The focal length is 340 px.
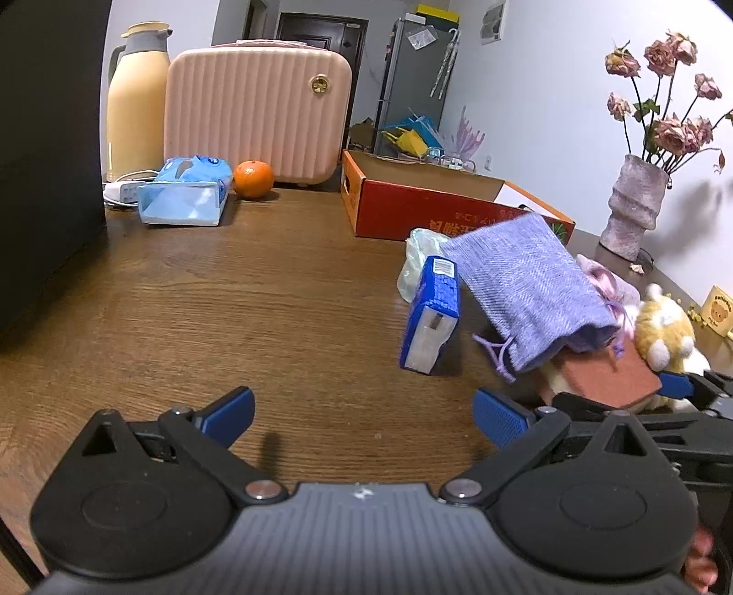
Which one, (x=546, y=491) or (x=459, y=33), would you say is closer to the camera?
(x=546, y=491)

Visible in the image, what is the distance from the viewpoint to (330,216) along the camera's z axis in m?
0.436

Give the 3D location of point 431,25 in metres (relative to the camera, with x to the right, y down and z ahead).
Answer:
(0.573, -2.414, 2.177)

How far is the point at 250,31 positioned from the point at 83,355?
4.216m

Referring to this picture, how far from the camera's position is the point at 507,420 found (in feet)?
0.356

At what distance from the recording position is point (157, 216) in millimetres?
330

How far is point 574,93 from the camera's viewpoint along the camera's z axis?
1007 mm

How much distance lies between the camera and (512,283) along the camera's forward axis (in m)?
0.217

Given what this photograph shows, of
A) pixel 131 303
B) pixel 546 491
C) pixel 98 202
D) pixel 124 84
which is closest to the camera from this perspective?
pixel 546 491

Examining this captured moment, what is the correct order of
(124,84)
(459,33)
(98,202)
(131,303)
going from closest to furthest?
(131,303) → (98,202) → (124,84) → (459,33)

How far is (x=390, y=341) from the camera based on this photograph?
24.5 cm

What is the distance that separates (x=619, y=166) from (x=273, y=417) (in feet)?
4.036

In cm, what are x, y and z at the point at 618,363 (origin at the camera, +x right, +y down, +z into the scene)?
(18.3, 4.2, 19.5)

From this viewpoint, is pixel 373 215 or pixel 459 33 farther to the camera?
pixel 459 33

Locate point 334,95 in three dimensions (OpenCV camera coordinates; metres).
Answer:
(-0.046, -0.314, 0.442)

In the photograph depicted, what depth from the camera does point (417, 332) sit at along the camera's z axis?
203 millimetres

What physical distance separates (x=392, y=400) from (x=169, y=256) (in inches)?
9.78

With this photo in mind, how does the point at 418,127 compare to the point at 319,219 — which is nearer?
the point at 319,219

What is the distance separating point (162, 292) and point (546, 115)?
1.640m

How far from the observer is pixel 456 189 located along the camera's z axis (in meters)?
0.600

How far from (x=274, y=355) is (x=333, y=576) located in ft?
0.597

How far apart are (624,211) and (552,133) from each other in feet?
2.822

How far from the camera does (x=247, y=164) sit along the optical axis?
436 mm
